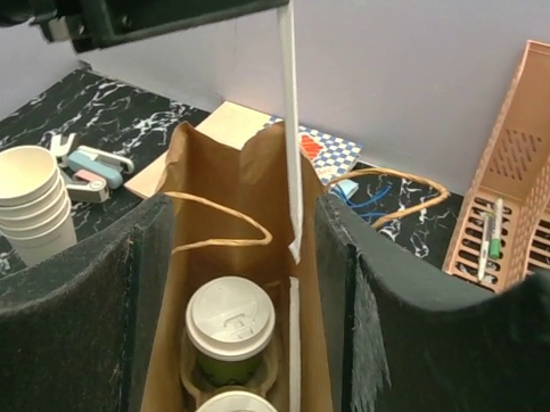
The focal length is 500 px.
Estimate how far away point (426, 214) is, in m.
0.77
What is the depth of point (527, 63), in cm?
63.9
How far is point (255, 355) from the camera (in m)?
0.49
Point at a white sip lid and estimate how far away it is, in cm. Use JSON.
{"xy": [230, 315], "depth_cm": 48.1}
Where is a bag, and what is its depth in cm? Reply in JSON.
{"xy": [227, 186], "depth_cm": 44.3}
